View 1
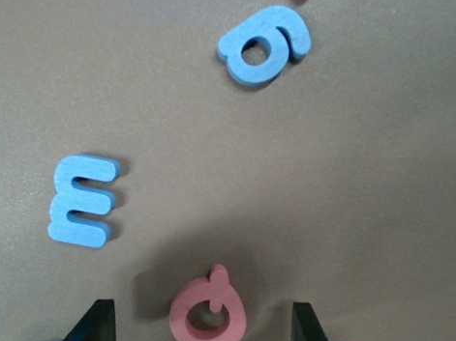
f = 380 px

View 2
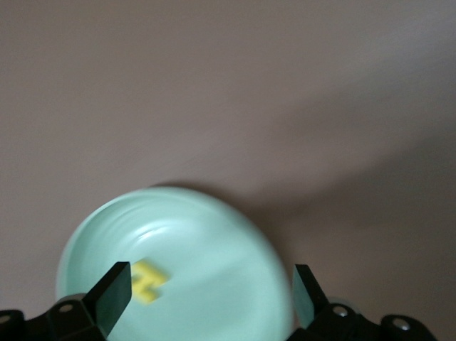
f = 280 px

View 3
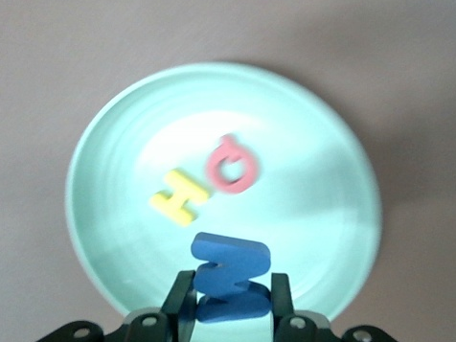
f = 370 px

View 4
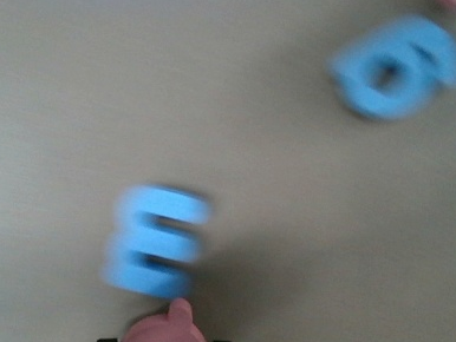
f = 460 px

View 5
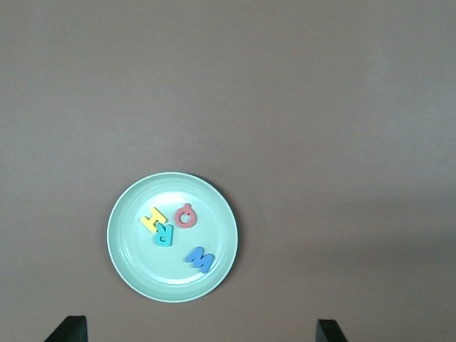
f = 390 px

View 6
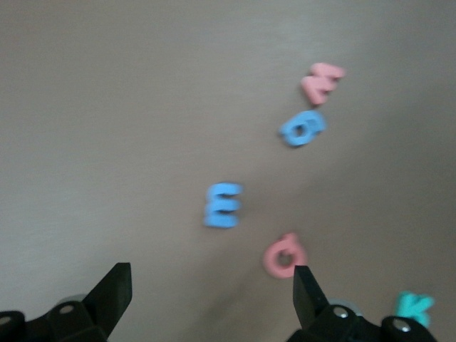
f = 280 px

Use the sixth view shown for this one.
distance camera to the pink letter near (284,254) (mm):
243
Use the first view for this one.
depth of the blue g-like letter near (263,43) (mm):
146
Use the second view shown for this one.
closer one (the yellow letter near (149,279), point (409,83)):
point (409,83)
